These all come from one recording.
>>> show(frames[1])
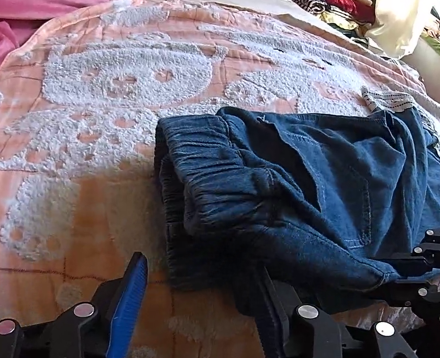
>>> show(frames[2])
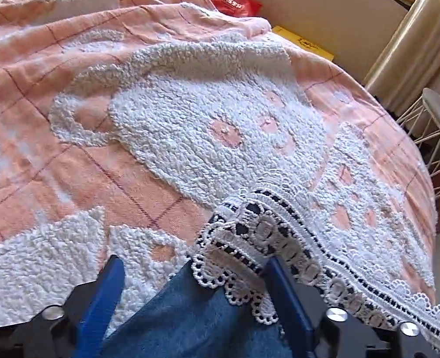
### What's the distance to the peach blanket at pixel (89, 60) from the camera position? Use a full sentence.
From the lens, the peach blanket at pixel (89, 60) is about 190mm away.

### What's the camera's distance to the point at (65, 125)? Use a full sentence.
From the lens, the point at (65, 125) is about 167mm away.

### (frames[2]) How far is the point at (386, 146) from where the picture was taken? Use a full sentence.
The camera sees the point at (386, 146) at a depth of 273mm.

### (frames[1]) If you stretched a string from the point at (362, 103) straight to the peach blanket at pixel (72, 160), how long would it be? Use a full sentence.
A straight line from the point at (362, 103) to the peach blanket at pixel (72, 160) would be 416mm long.

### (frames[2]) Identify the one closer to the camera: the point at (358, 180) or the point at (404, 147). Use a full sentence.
Of the point at (358, 180) and the point at (404, 147), the camera is closer to the point at (358, 180).

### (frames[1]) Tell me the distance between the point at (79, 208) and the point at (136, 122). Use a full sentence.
Taking depth into account, the point at (79, 208) and the point at (136, 122) are 104mm apart.

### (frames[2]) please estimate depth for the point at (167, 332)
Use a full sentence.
Along the camera's viewing axis, the point at (167, 332) is 98mm out.

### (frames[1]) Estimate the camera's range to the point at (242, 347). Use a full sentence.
The point at (242, 347) lies at roughly 155mm from the camera.

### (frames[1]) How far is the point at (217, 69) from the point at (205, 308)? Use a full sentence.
The segment joining the point at (217, 69) and the point at (205, 308) has a length of 297mm.

